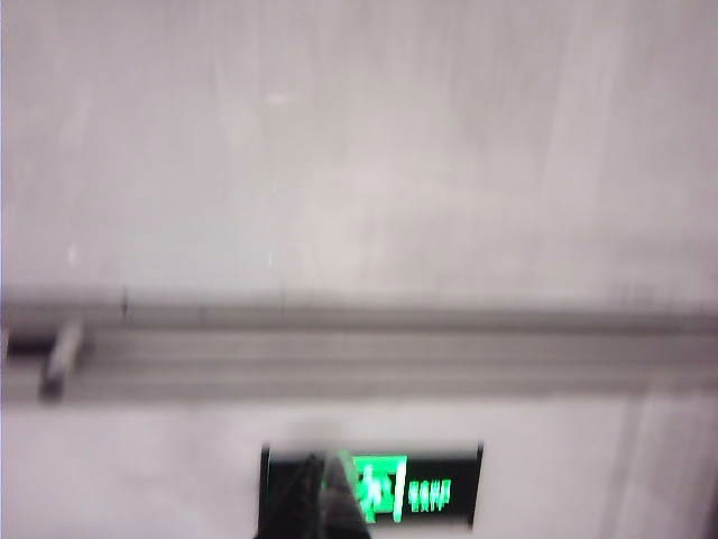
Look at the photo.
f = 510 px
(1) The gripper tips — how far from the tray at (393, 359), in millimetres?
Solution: 358 millimetres.
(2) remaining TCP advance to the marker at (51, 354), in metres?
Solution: About 0.249 metres.
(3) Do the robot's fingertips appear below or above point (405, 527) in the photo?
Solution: In the photo, the robot's fingertips are above point (405, 527).
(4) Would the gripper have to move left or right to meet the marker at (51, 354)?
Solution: I'd say left.
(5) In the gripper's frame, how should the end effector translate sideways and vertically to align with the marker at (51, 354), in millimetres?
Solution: Shift 250 millimetres left and 194 millimetres down.
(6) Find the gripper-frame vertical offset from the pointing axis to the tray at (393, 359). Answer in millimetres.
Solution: Move the gripper 222 millimetres down.
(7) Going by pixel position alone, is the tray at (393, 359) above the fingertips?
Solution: Yes.
